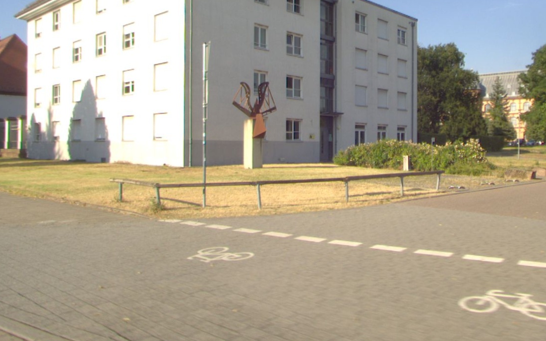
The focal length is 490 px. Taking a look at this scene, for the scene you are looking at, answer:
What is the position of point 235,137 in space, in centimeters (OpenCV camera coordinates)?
(-208, -184, 2859)

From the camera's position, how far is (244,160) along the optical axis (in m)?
25.7

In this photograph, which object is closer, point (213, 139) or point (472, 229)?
point (472, 229)

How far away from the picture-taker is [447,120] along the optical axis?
234ft

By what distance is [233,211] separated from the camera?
1109cm

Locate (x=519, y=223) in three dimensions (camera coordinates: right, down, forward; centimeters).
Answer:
(506, 107, 950)

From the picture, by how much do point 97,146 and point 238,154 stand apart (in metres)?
10.9

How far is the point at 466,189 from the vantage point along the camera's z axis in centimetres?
1731

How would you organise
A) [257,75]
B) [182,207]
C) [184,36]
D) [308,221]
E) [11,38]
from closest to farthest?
[308,221] → [182,207] → [184,36] → [257,75] → [11,38]

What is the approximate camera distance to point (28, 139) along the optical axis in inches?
1778

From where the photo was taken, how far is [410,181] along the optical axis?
799 inches

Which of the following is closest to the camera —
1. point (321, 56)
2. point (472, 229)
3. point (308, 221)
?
point (472, 229)

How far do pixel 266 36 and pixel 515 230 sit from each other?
2373 cm

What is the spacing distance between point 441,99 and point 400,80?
35.1 meters

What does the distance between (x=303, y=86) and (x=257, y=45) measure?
4.05 metres

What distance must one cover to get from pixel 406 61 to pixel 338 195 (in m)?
29.6

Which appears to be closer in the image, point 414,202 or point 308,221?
point 308,221

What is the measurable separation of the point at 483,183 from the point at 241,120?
1464 cm

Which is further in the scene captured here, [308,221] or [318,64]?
[318,64]

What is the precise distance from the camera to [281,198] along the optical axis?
13410mm

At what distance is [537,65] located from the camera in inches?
2686

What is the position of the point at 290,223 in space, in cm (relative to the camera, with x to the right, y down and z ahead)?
(36, 98, 944)

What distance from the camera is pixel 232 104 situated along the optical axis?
28.3m
